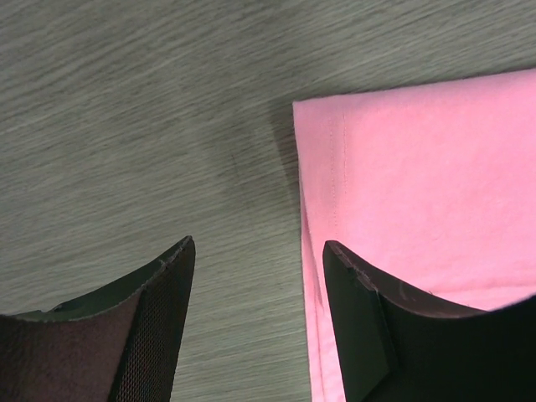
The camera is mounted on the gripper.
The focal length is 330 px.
1. How far do the fingertips need to slide left or right to match up with the pink cloth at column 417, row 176? (Unit: centimeters)
Right 8.1 cm
2. How far must you still advance to be level with the pink cloth? (Unit: centimeters)
Around 3.8 cm
